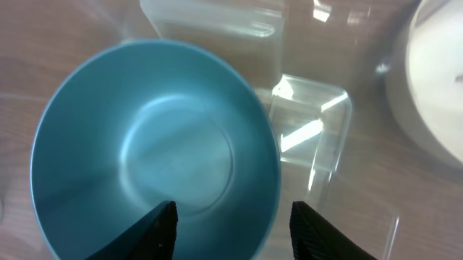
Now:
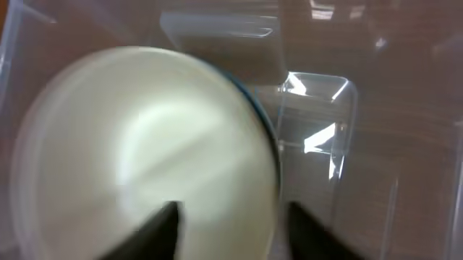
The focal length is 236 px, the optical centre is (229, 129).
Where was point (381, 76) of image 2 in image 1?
[377, 89]
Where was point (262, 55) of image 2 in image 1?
[254, 54]
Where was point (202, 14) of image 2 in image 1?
[190, 1]
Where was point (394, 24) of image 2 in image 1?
[395, 35]
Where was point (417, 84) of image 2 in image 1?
[412, 100]
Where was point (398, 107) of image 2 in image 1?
[391, 124]
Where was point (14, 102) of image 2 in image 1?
out of view
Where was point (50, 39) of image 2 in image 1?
out of view
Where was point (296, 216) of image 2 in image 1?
on the gripper
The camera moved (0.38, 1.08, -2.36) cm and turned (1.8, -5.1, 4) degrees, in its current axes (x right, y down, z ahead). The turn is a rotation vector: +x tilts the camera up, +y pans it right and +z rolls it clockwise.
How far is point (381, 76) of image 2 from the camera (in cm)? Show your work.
Match in image 1: (377, 89)
Lens distortion: small
Without the rotation = (377, 89) rotated by (-1.8, 5.1, -4) degrees = (404, 83)
Disparity in x = 404 - 381 = 23 px
Pixels from centre = 404 - 229 = 175 px
Depth = (focal length · move right - pixels from centre · move ahead) / disparity = (236 · 0.38 - 175 · (-2.36)) / 23 = (89.68 - (-413)) / 23 = 502.68 / 23 = 21.9 cm
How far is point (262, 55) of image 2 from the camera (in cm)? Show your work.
Match in image 1: (254, 54)
Lens distortion: small
Without the rotation = (254, 54) rotated by (-1.8, 5.1, -4) degrees = (270, 59)
Disparity in x = 270 - 262 = 8 px, too small to triangulate
Estimated depth ≈ 25.6 cm
